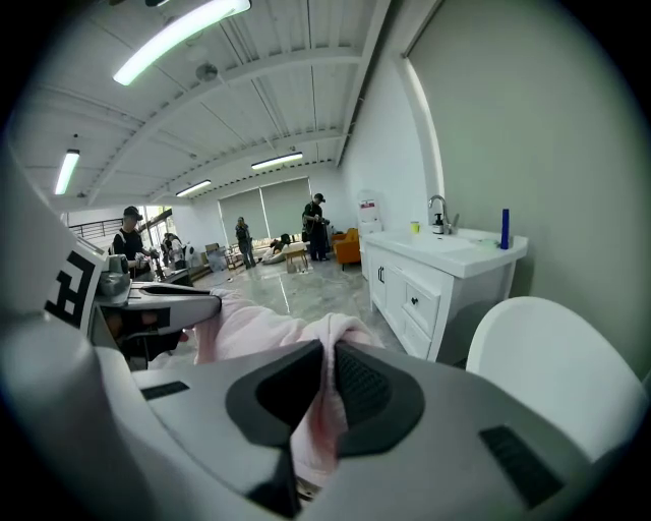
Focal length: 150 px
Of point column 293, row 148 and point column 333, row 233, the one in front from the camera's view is point column 293, row 148.
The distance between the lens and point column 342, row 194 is 4.85 metres.
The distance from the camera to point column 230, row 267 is 5.03 metres.
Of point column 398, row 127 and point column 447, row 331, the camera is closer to point column 447, row 331.
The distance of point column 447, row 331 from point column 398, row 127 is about 1.74 metres.
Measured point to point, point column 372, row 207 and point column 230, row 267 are 5.17 metres apart.
